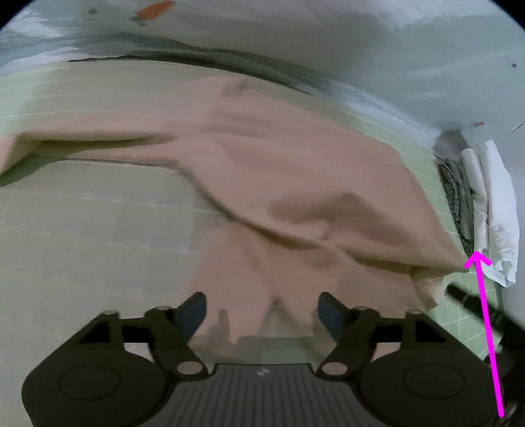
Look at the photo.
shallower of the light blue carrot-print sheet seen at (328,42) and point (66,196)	point (66,196)
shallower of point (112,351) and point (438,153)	point (112,351)
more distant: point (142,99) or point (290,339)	point (142,99)
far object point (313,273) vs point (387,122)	point (387,122)
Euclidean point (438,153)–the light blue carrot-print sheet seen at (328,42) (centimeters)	48.3
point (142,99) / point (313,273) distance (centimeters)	33.1
